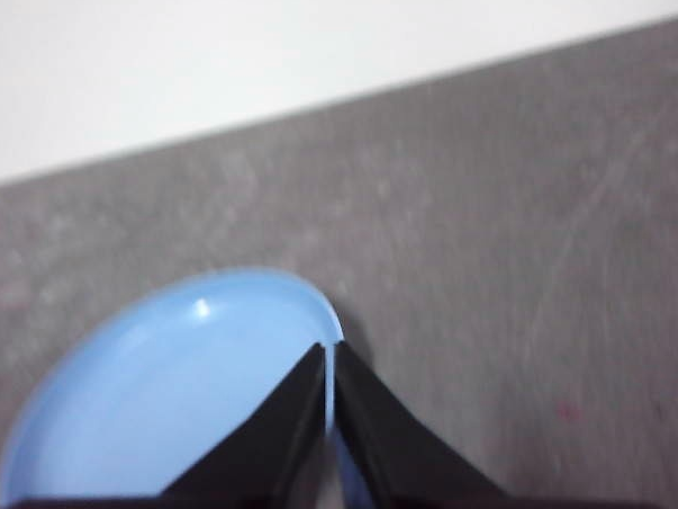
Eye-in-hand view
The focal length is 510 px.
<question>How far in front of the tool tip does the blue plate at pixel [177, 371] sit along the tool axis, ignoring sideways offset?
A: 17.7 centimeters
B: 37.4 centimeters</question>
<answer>A</answer>
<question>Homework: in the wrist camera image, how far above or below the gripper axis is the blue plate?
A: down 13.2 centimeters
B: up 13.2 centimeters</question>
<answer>A</answer>
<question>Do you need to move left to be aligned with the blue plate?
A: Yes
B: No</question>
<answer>A</answer>
